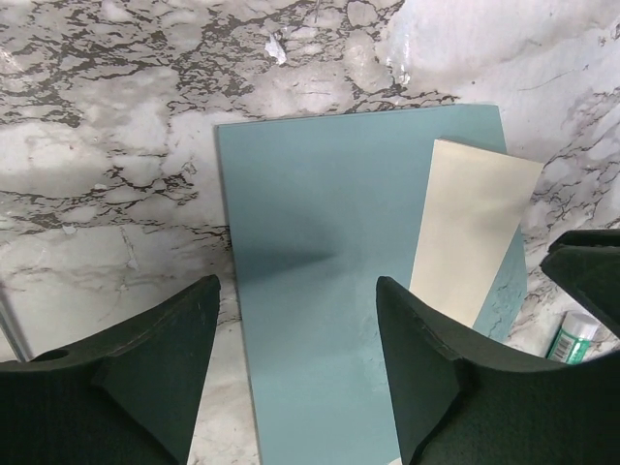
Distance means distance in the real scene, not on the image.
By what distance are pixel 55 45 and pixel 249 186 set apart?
0.071 meters

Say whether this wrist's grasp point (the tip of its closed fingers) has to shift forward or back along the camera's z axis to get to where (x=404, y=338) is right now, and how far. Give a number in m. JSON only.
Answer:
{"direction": "back", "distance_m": 0.046}

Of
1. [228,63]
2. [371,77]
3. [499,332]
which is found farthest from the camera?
[499,332]

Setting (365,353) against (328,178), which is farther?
(365,353)

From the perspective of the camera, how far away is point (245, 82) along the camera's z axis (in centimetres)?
13.0

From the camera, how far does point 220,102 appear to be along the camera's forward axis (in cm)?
12.9

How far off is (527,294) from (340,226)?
0.157m

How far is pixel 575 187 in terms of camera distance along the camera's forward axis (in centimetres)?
22.7

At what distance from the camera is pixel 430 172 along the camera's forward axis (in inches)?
6.84

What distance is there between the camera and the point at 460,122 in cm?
17.3

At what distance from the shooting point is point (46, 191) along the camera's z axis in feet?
0.388

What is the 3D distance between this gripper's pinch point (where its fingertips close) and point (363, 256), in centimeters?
4.3

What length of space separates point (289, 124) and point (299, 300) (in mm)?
78

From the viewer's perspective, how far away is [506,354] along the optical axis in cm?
7.4

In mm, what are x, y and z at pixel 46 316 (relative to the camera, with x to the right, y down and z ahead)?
(-93, 28, 132)

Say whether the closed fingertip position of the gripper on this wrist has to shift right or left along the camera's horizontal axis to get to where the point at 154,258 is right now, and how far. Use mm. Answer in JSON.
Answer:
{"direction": "left", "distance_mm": 52}

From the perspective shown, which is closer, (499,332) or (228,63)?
(228,63)

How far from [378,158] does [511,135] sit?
8.0 centimetres

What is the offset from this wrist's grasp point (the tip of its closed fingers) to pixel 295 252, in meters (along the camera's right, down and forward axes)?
(-0.001, -0.012, 0.014)

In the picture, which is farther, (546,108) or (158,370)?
(546,108)

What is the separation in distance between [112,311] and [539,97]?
0.217 meters

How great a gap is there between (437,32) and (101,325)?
174mm

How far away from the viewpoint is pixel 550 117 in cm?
19.7

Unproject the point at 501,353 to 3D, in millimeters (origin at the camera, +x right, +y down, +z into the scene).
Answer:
(37, 23, 75)

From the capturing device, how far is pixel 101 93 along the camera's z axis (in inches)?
4.51

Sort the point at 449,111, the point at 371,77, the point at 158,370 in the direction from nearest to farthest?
the point at 158,370 < the point at 371,77 < the point at 449,111

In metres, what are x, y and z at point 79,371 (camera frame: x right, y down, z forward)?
(-0.038, 0.022, 0.061)
